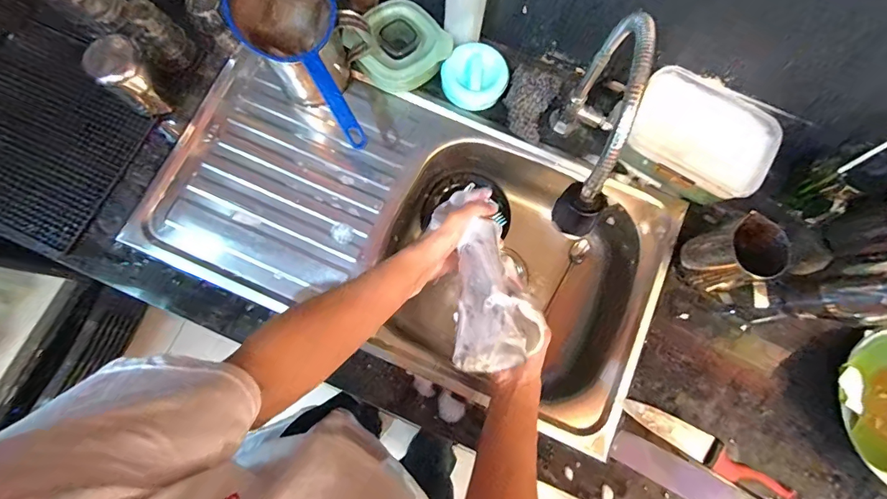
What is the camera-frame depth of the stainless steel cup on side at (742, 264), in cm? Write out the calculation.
Opposite edges: (679, 259), (791, 259)
Real size across the line of sight ≈ 15.1 cm
Size in the image = 791 - 679 = 112 px
Focal length ≈ 440 px
Distance = focal length * real size / size in the image = 440 * 15.1 / 112 = 59.3 cm
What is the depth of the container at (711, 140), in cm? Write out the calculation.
Opposite edges: (638, 109), (770, 168)
Real size across the line of sight ≈ 21.7 cm
Size in the image = sqrt((770 - 638)^2 + (168 - 109)^2) = 145 px
Distance = focal length * real size / size in the image = 440 * 21.7 / 145 = 65.8 cm
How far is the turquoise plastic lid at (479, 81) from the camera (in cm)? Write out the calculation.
Opposite edges: (474, 41), (474, 111)
Real size across the line of sight ≈ 11.0 cm
Size in the image = 111 - 41 = 70 px
Distance = focal length * real size / size in the image = 440 * 11.0 / 70 = 69.1 cm
